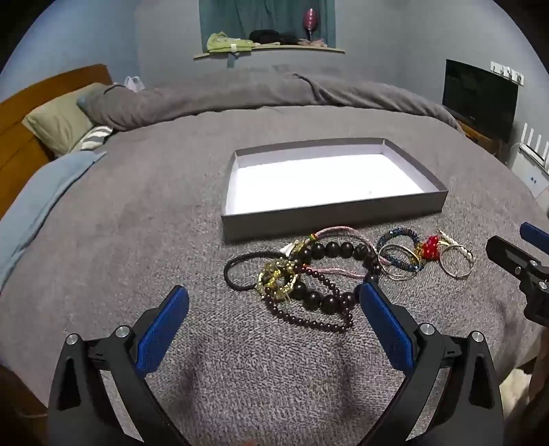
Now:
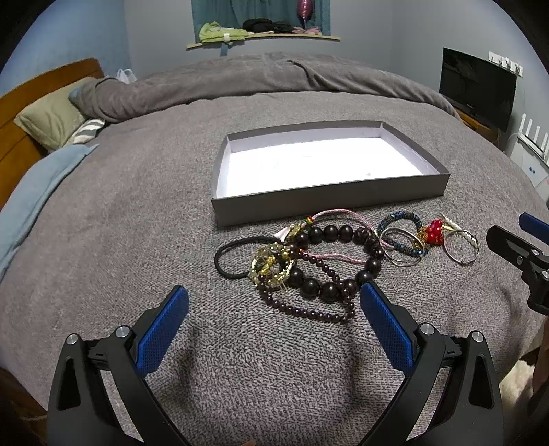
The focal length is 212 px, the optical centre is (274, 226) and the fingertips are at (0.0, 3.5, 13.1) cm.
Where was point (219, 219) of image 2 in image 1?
[228, 234]
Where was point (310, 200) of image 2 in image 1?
[314, 218]
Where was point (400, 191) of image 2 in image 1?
[400, 208]
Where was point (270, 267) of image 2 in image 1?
[276, 280]
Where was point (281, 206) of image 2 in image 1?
[287, 222]
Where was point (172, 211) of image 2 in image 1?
[182, 224]
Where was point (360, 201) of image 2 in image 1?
[362, 218]
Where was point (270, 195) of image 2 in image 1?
[276, 213]
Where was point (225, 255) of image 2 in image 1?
[234, 268]
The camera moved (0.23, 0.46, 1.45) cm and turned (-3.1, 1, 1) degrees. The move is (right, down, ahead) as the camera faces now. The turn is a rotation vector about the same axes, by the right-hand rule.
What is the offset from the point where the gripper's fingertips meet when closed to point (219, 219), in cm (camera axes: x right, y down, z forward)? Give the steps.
Same point in image 1: (228, 234)
Lens distortion: small
Corrected for the turn = (228, 234) rotated by (3.1, -1, -1) degrees = (224, 223)
Shift in x = 224 - 219 = 5 px, too small to triangulate
Depth ≈ 20.6 cm
Right of the camera = (x - centre x) · depth / focal length = (219 - 274) · 20.6 / 212 = -5.3 cm
Down from the camera = (y - centre y) · depth / focal length = (219 - 226) · 20.6 / 212 = -0.7 cm
Offset = (right, down, depth) - fingertips = (-5.3, -0.7, 20.6) - (0.0, 3.5, 13.1) = (-5.3, -4.2, 7.5) cm
Between the fingers? no
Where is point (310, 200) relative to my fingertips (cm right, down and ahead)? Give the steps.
Same point in image 1: (314, 218)
Lens distortion: small
Corrected for the turn = (314, 218) rotated by (3.1, -1, -1) degrees = (310, 206)
Shift in y = 206 - 200 = 6 px, too small to triangulate
Depth ≈ 19.9 cm
Right of the camera = (x - centre x) · depth / focal length = (310 - 274) · 19.9 / 212 = 3.4 cm
Down from the camera = (y - centre y) · depth / focal length = (200 - 226) · 19.9 / 212 = -2.4 cm
Offset = (right, down, depth) - fingertips = (3.4, -2.4, 19.9) - (0.0, 3.5, 13.1) = (3.4, -5.9, 6.8) cm
Between the fingers? no
